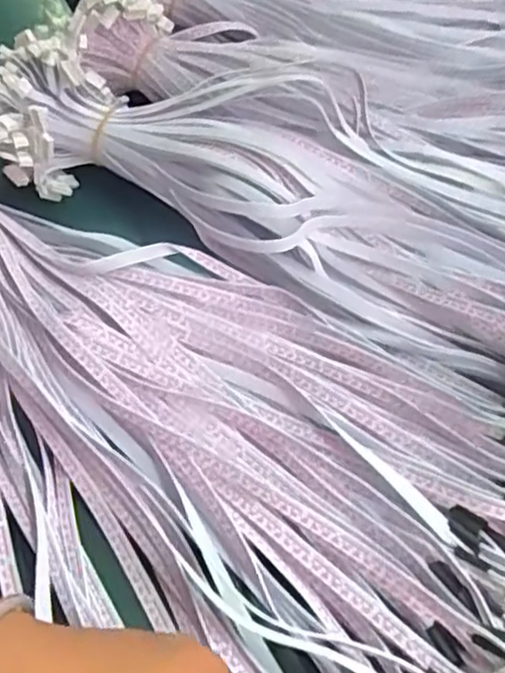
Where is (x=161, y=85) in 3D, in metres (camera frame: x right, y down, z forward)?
(-0.062, -0.170, 0.463)

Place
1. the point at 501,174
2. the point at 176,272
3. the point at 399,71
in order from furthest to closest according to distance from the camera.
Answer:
the point at 399,71
the point at 501,174
the point at 176,272

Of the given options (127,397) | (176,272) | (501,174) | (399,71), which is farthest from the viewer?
(399,71)

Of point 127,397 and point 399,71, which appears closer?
point 127,397

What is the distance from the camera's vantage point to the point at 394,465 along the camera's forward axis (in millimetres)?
315

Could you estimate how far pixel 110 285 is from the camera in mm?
360

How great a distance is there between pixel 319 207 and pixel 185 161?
3.25 inches

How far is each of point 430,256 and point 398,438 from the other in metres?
0.109

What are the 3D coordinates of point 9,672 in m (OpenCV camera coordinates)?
(-0.066, 0.090, 0.204)

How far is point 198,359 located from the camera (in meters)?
0.352

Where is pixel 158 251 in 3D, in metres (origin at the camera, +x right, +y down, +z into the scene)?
(-0.049, -0.045, 0.367)

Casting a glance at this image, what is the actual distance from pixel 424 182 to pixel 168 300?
169 millimetres

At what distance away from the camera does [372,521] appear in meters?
0.310

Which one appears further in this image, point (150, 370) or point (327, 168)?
point (327, 168)

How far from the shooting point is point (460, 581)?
0.955ft

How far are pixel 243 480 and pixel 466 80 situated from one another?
0.315 metres

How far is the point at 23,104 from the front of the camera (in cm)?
40.5

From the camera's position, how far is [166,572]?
0.309 metres

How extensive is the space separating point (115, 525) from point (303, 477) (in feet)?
0.281

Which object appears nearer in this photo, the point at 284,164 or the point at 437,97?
the point at 284,164

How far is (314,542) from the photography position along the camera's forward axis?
0.989 ft

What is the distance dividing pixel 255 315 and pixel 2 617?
189 mm

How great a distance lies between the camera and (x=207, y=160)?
39.1 cm
